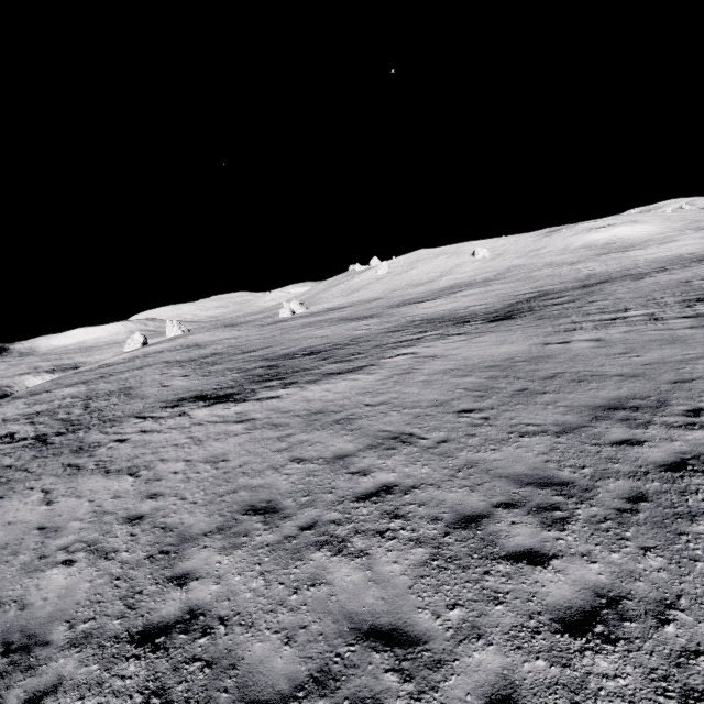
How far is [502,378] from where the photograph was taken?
1298 cm

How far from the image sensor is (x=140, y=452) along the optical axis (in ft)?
43.4

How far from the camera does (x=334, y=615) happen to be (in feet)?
16.2

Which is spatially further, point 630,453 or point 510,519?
point 630,453

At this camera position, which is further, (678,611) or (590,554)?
(590,554)

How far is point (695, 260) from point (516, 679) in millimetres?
46812

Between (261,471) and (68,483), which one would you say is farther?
(68,483)

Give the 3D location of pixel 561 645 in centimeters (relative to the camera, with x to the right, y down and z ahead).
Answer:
(237, 332, 398)

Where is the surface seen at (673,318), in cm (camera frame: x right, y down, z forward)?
(1475, -154, 1614)

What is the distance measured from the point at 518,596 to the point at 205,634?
441 cm

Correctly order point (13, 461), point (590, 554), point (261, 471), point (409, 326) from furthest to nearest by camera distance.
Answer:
1. point (409, 326)
2. point (13, 461)
3. point (261, 471)
4. point (590, 554)

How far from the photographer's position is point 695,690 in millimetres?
3369

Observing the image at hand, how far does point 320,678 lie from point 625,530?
4787 mm

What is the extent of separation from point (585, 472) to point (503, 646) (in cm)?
404

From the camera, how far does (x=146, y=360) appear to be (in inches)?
1911

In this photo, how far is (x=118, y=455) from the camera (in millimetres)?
13375

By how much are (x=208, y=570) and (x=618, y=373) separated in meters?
12.6

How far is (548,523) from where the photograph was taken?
5.78m

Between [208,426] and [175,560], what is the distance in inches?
332

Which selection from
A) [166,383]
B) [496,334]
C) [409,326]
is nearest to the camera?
[496,334]

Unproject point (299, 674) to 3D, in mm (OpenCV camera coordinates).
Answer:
(-630, 3894, 4246)

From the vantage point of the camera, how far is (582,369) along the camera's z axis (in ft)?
40.3

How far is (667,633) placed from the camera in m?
3.88
